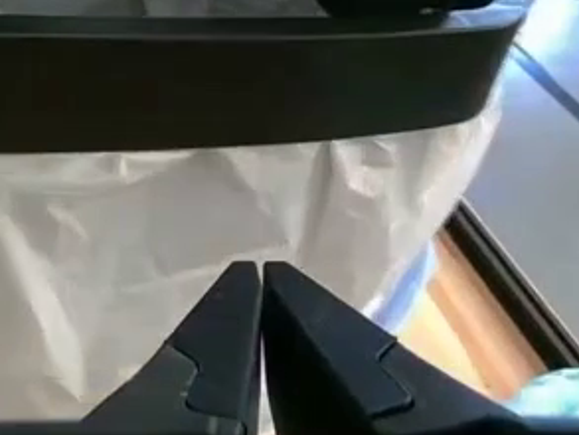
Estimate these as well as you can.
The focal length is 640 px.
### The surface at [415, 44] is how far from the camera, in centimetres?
20.0cm.

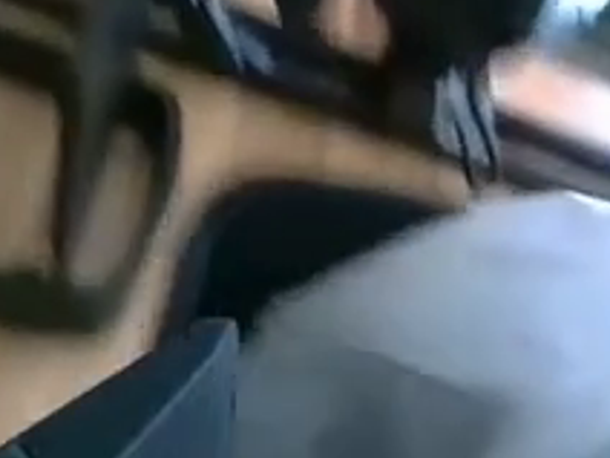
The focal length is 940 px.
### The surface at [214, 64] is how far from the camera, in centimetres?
66.4cm.

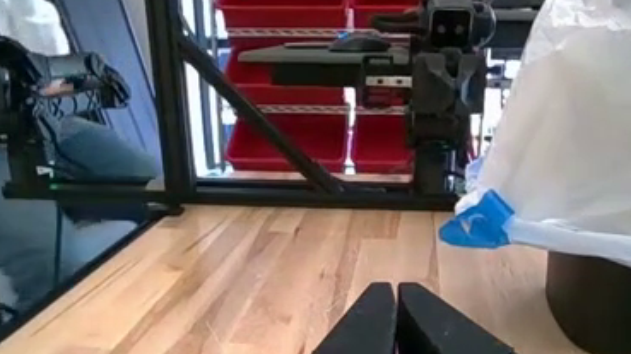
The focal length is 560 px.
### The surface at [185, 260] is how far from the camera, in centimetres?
60.8cm.

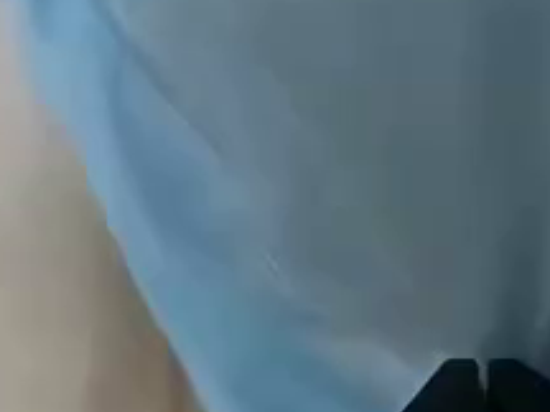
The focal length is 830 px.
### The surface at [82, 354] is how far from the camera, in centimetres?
23.2cm.

